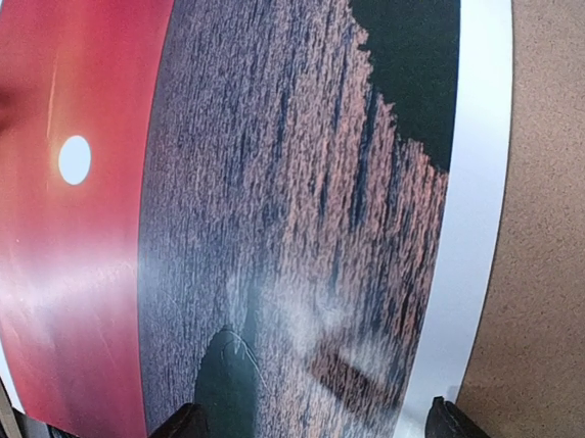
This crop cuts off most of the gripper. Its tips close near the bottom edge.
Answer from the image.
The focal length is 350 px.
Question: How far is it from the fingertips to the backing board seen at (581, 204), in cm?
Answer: approximately 9.6 centimeters

